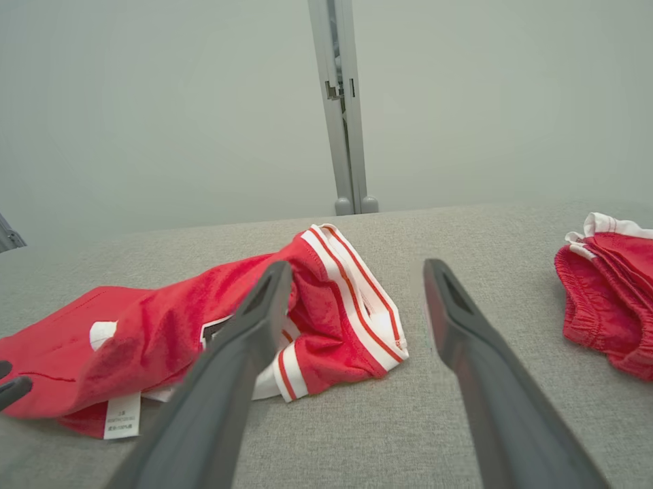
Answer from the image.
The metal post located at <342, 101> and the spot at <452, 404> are 64.6 cm apart.
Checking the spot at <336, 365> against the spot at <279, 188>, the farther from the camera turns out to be the spot at <279, 188>.
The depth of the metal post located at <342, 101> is 71.4 cm.
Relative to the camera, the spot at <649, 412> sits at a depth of 19.5 cm.
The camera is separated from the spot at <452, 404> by 22.1 cm.
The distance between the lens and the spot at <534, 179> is 72.5 cm.
